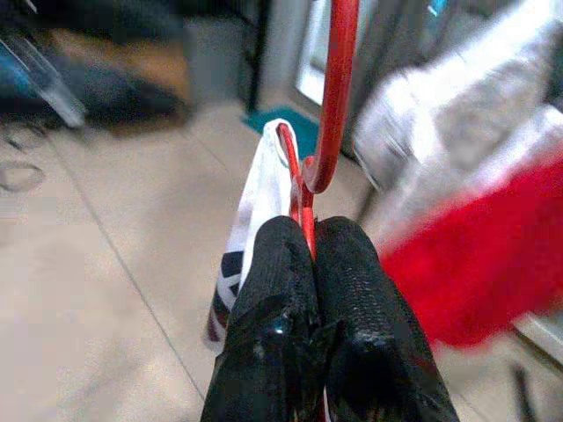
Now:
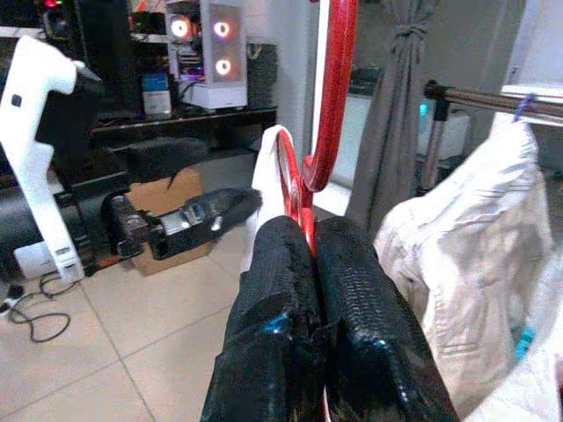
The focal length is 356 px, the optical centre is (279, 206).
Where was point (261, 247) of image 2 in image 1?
on the gripper
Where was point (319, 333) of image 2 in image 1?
on the gripper
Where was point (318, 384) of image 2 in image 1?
on the gripper
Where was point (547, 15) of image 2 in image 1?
out of view
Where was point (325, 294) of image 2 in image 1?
on the gripper
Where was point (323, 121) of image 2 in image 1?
on the gripper
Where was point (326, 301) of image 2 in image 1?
on the gripper
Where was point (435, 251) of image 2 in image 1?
[431, 124]
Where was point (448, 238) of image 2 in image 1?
[445, 114]
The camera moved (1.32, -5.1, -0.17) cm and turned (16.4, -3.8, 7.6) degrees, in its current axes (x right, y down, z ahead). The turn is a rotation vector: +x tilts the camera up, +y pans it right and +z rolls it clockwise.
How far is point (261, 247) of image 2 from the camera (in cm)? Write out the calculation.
Same point in image 1: it moves with the camera, so can't triangulate
Depth ≈ 7.8 cm
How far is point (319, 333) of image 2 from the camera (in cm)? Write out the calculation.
Same point in image 1: it moves with the camera, so can't triangulate
Depth ≈ 6.0 cm
